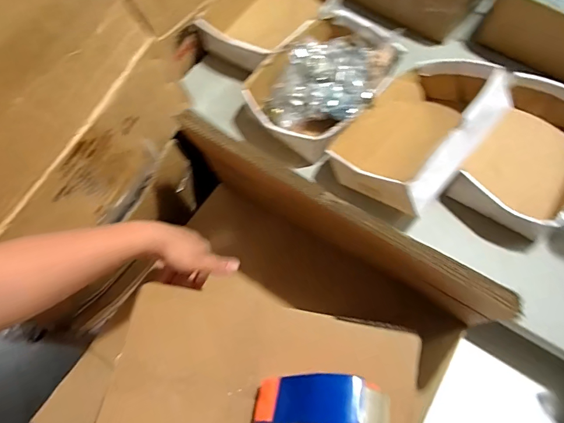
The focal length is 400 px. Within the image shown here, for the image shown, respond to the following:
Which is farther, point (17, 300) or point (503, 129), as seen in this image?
point (503, 129)

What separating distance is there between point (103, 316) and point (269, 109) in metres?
0.488

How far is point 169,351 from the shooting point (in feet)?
1.707

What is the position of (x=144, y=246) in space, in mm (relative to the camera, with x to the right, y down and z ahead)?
(-161, 41, 484)

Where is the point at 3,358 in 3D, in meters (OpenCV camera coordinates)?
(-0.912, 0.483, 1.388)

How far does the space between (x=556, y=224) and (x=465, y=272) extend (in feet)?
0.628

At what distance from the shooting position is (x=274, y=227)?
0.718 meters

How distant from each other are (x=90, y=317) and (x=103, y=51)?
47.0 centimetres

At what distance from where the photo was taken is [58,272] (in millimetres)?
423

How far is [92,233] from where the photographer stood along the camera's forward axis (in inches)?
18.14

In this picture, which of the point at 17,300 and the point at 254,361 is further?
the point at 254,361

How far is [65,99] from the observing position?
0.488 m

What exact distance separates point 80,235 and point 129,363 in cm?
18.1

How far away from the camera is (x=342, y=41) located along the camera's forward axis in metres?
0.694

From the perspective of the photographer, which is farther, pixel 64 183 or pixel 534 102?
pixel 534 102

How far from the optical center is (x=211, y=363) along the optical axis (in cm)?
51.3

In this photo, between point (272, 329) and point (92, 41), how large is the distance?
419 millimetres

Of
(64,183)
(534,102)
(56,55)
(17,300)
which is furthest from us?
(534,102)

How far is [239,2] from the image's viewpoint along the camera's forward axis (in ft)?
2.548

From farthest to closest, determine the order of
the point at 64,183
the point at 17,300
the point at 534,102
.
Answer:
the point at 534,102, the point at 64,183, the point at 17,300

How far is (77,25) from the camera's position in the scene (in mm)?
473

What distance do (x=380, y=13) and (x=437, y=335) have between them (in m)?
0.602

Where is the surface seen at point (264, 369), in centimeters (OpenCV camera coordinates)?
(-2.0, 19.7, 50.1)
